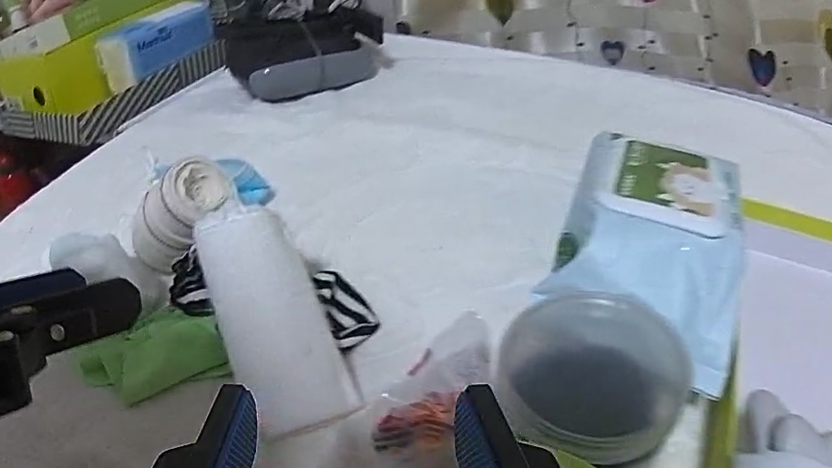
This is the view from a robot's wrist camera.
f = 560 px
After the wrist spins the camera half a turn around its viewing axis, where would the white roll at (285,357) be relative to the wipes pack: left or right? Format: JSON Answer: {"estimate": "right"}
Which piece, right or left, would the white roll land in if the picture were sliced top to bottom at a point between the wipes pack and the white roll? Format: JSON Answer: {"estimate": "left"}
